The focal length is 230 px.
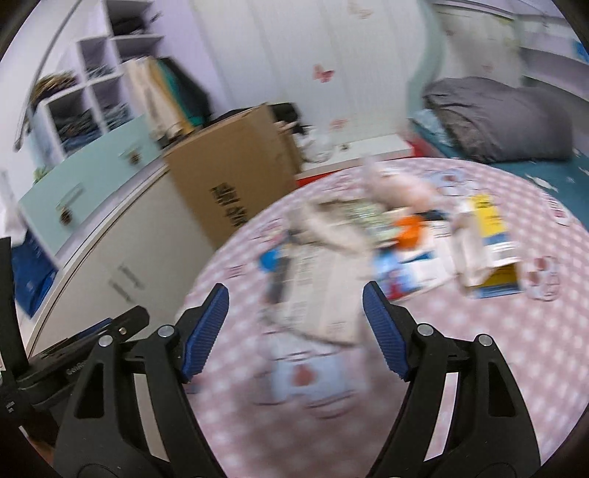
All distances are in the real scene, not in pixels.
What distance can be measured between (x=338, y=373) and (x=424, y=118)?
1397mm

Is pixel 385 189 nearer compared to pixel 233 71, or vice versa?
pixel 385 189

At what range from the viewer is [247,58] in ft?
3.58

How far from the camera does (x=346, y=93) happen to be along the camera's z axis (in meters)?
1.19

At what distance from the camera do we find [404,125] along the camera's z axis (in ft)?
4.13

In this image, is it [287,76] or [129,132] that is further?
[287,76]

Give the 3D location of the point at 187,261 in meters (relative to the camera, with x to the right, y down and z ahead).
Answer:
(-0.488, 0.159, 0.931)

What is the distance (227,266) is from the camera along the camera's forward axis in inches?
11.43

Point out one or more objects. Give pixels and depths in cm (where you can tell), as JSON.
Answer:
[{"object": "yellow carton", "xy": [490, 250], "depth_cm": 13.0}, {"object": "counter", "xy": [504, 353]}, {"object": "folded newspaper", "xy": [320, 291], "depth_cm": 18.4}]

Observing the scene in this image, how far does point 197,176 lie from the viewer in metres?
0.86

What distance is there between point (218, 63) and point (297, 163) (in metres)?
0.86

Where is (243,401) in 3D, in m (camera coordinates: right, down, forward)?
(-0.044, 0.146, 0.143)

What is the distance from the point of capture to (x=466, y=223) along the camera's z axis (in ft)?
0.59

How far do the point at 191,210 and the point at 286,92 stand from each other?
0.90 metres

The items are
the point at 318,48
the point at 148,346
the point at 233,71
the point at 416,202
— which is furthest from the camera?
the point at 233,71

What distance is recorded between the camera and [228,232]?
3.424 feet

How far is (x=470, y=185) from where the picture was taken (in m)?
0.25

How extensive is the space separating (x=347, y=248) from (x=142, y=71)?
49.03 inches
